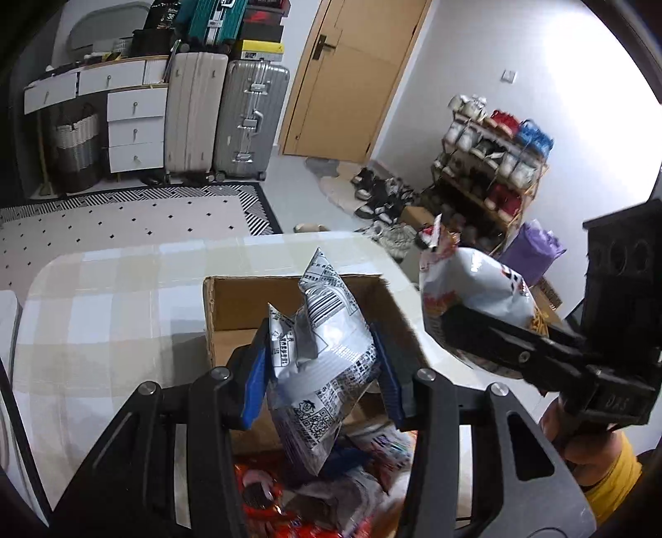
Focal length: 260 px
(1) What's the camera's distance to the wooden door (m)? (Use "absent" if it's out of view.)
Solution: 1.92 meters
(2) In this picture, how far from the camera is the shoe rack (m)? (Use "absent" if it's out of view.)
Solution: 1.46 meters
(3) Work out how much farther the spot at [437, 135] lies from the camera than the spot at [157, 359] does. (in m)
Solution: 1.69 meters
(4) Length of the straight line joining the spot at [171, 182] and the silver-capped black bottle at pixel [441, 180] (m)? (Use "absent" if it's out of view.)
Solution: absent
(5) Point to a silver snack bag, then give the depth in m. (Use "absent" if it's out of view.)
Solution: [319, 373], 0.09 meters
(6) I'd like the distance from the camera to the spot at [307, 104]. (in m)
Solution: 2.00 meters
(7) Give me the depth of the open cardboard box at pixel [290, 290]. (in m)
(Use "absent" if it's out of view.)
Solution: 0.34 meters
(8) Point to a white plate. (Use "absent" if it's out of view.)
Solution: absent
